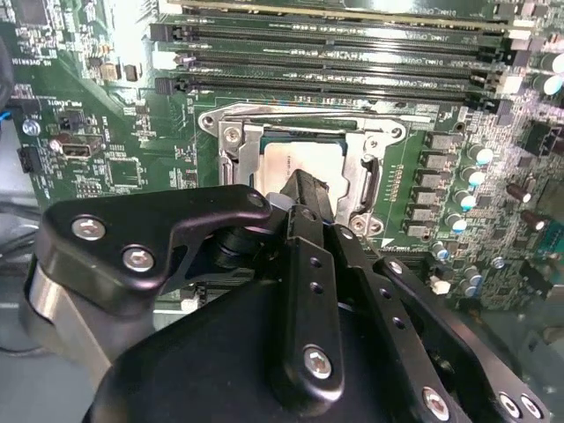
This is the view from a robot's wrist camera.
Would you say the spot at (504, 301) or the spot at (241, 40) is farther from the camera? the spot at (504, 301)
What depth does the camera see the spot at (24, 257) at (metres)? 0.232 m
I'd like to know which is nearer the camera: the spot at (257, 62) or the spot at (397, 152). the spot at (257, 62)
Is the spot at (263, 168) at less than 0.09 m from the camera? no
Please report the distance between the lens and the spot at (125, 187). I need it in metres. 0.190 m
